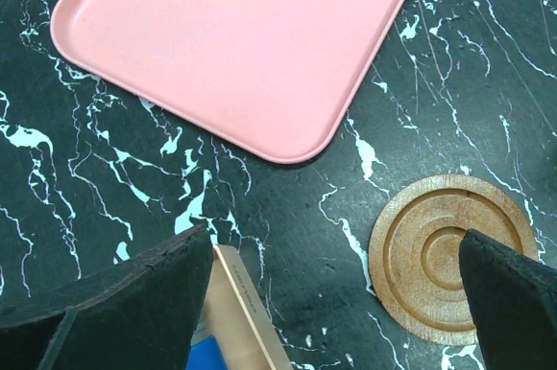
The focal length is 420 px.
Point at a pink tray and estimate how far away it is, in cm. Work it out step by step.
Position in the image: (236, 34)
Opposite edges: (66, 57), (372, 57)
Size in pixels = 372 - 66 = 306 px
True size ≈ 21.6 cm
Distance = focal length · true size / size in pixels = 420 · 21.6 / 306 = 29.6 cm
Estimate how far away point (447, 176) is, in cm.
27.4
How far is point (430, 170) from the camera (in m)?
0.285
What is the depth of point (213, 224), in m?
0.279
